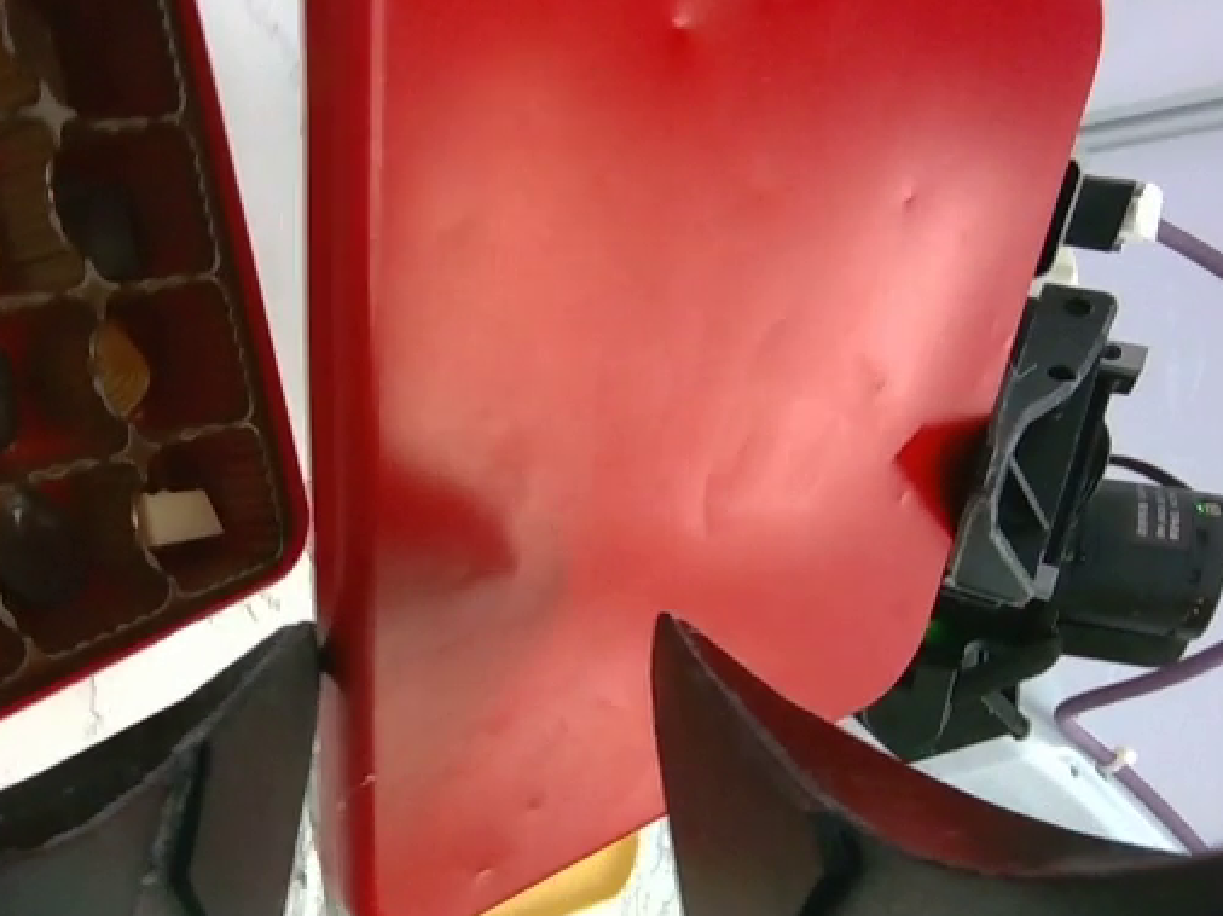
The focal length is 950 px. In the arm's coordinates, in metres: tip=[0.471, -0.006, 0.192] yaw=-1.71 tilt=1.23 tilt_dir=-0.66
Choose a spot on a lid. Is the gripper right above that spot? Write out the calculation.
Lid: pixel (682, 209)
Where the gripper would land: (479, 634)
Offset right in the picture ≈ 0.006 m
Offset up in the picture ≈ 0.063 m
Picture right, in the arm's axes = (cos(yaw), sin(yaw)) = (cos(-1.71), sin(-1.71)) = (-0.139, -0.990)
Picture up, in the arm's axes = (-sin(yaw), cos(yaw)) = (0.990, -0.139)
Move = offset right · picture right + offset up · picture up = 0.006 · (-0.139, -0.990) + 0.063 · (0.990, -0.139) = (0.062, -0.015) m
Goal = tip + move = (0.471, -0.006) + (0.062, -0.015) = (0.533, -0.021) m
Distance to move = √(0.062² + (-0.015)²) = 0.064 m
Lined up (within 0.02 m)? 0.064 ≥ 0.02, so no
